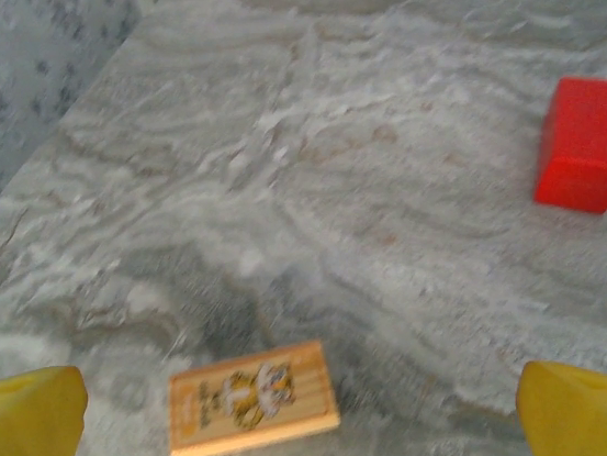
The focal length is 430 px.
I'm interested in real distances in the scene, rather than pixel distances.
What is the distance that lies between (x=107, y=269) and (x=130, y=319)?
35 millimetres

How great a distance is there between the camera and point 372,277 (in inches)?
7.61

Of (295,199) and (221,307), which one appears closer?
(221,307)

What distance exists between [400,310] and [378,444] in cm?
5.3

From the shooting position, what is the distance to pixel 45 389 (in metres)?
0.08

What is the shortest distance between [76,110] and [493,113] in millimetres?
288

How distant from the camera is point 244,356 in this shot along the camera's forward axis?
17.9 centimetres

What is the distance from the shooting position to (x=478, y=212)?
0.679ft

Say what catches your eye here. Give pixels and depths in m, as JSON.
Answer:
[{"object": "tan block", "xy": [251, 401], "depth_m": 0.153}]

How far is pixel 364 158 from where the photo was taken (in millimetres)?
240

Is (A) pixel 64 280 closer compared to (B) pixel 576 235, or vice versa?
(B) pixel 576 235

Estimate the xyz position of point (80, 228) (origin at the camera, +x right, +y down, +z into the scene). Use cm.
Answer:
(-12.6, 0.0, 23.9)

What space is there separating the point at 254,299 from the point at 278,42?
0.22m

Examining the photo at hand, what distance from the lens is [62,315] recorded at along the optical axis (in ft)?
0.67

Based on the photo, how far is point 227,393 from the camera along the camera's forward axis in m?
0.16

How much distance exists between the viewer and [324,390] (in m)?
0.15

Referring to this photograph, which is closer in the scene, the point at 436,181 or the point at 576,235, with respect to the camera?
the point at 576,235

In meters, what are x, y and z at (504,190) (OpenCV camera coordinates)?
(0.098, -0.018, 0.213)
